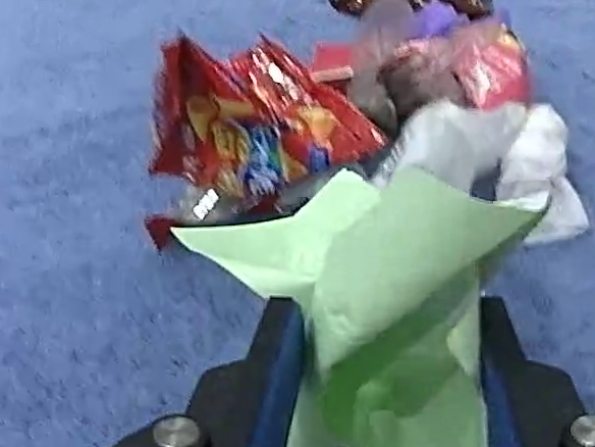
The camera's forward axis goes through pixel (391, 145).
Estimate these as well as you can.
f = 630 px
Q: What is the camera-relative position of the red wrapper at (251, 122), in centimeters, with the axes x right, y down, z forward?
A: (-4.9, -1.0, 22.1)
